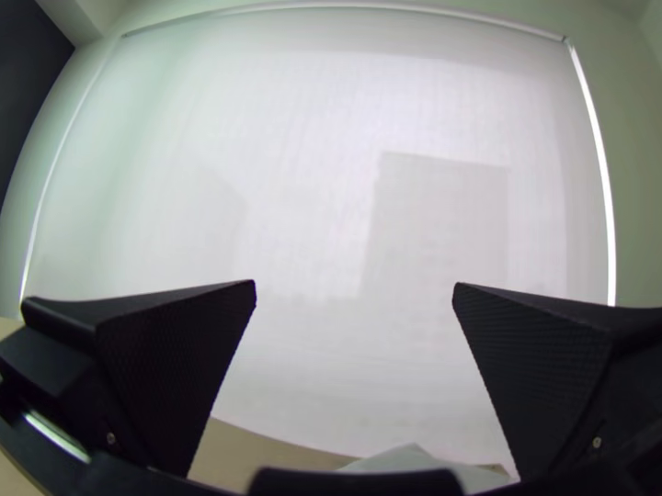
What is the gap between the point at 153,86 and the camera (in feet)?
2.888

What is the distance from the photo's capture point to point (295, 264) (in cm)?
65.6

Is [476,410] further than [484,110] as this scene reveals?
No

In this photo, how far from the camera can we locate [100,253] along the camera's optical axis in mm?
746

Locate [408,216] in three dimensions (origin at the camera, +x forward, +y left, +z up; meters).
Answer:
(0.643, -0.162, 0.065)

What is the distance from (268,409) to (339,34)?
3.346 ft

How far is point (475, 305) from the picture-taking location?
3.56 inches

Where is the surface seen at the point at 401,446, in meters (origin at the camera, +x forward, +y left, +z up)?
(0.530, -0.129, -0.403)

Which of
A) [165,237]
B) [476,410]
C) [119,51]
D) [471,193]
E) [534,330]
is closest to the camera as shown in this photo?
[534,330]

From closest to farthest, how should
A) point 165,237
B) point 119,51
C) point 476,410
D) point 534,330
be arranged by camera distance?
point 534,330 < point 476,410 < point 165,237 < point 119,51

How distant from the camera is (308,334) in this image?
61.8 cm

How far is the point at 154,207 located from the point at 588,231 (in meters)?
1.101

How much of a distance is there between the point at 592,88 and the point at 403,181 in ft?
2.428

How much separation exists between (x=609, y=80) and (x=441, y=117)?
0.703 m

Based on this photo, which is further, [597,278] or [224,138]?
[224,138]

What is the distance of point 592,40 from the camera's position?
67.4 cm

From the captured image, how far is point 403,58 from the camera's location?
0.748m

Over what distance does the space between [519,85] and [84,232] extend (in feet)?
4.522

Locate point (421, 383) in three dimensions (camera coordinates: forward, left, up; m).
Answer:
(0.563, -0.170, -0.271)

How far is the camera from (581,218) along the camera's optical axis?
1.892ft

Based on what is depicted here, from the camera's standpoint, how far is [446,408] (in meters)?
0.541

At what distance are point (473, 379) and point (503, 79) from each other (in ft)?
2.540

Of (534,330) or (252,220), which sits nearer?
(534,330)
